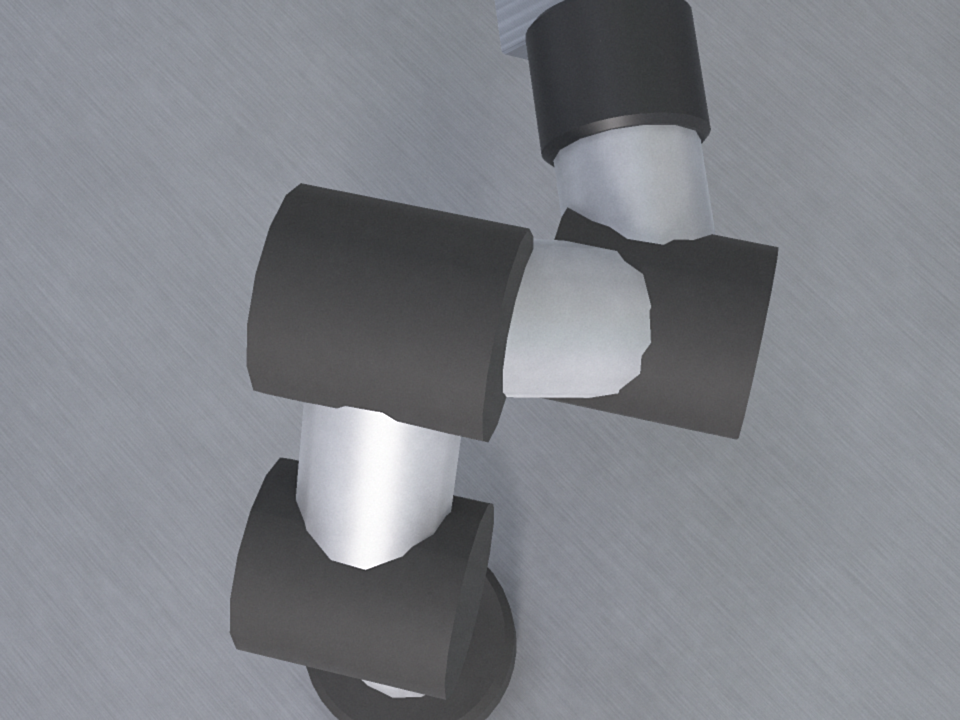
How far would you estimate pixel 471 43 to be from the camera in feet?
2.905

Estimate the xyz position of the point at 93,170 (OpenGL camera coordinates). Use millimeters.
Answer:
(-210, 103, -876)

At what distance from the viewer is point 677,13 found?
62.1 centimetres

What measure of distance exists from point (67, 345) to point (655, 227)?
375mm

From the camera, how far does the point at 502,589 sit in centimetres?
75.8

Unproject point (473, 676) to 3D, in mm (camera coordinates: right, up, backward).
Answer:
(-3, -145, -742)

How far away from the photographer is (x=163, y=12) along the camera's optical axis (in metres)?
0.904

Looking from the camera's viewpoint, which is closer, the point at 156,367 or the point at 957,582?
the point at 957,582

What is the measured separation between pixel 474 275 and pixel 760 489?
0.319m

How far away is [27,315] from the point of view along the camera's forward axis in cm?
85.2

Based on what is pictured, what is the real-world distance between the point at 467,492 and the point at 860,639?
202mm

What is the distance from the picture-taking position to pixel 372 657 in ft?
1.913

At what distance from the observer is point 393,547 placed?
1.884 ft

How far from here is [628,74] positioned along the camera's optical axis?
606mm

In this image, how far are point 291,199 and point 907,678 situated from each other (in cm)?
40.0

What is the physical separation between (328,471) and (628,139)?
16.9 centimetres

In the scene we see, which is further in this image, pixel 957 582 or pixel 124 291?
pixel 124 291

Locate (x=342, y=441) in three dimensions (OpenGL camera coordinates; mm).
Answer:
(-47, -28, -555)

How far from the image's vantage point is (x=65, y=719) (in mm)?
783

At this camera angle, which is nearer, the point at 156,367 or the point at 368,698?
the point at 368,698

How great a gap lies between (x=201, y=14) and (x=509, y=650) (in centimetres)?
40.0
